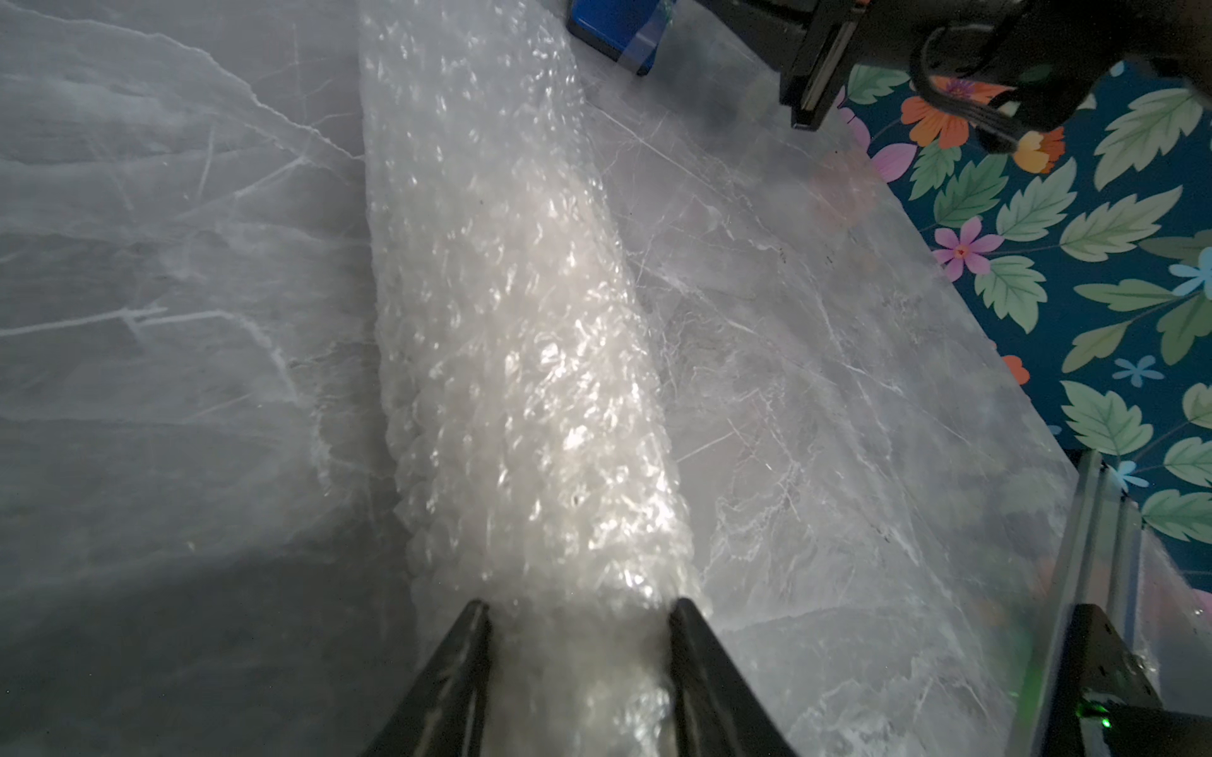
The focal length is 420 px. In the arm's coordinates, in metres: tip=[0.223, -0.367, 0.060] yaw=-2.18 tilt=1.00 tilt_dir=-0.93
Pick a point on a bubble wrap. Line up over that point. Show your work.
Bubble wrap: at (536, 477)
Spot straight below the gripper: (589, 619)
Offset right in the image ≈ -0.017 m
Offset up in the image ≈ 0.027 m
Image right, in the arm's axes = (cos(yaw), sin(yaw)) = (cos(-2.18), sin(-2.18)) = (-0.572, -0.820)
Image up, in the arm's axes = (-sin(yaw), cos(yaw)) = (0.820, -0.572)
Move = offset right × image right + offset up × image up = -0.017 × (-0.572, -0.820) + 0.027 × (0.820, -0.572) = (0.032, -0.002) m
New position = tip + move = (0.223, -0.367) + (0.032, -0.002) = (0.255, -0.369) m
Distance to move = √(0.032² + (-0.002)²) = 0.032 m
Already lined up (within 0.02 m)? 0.032 ≥ 0.02, so no
